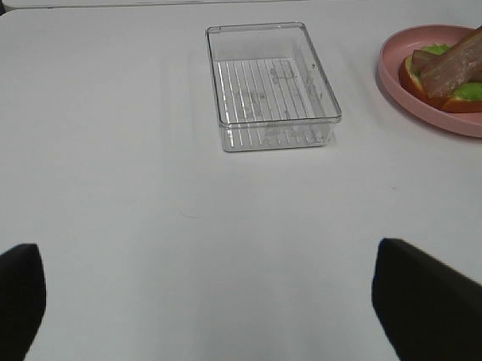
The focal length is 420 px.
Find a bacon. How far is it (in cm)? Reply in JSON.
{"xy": [450, 69], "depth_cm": 51.6}
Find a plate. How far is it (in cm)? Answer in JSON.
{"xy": [399, 45], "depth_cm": 58.7}
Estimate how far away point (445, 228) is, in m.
0.412
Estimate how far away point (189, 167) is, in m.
0.464
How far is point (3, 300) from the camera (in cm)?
9.8
